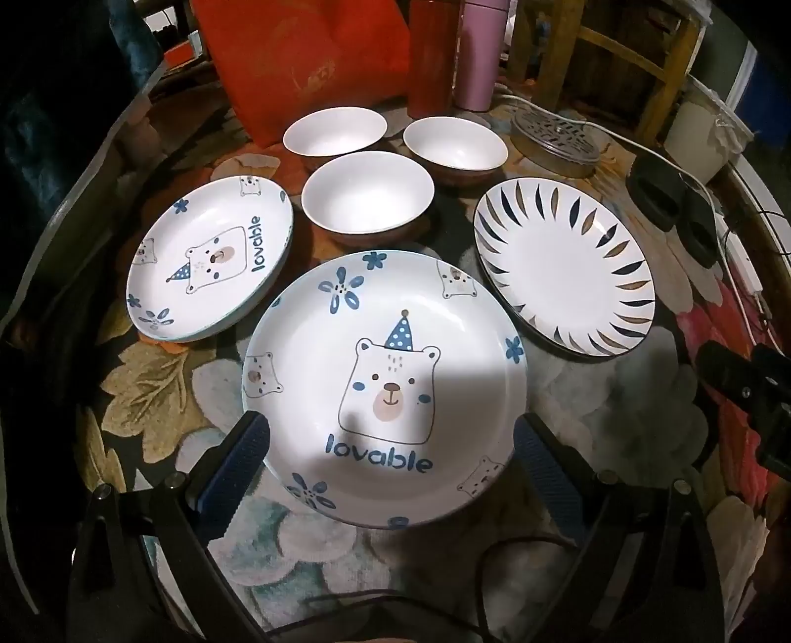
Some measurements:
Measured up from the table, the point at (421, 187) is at 0.039 metres.
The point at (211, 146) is 0.000 metres above the table.
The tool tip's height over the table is 0.080 metres.
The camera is 0.214 metres above the table.
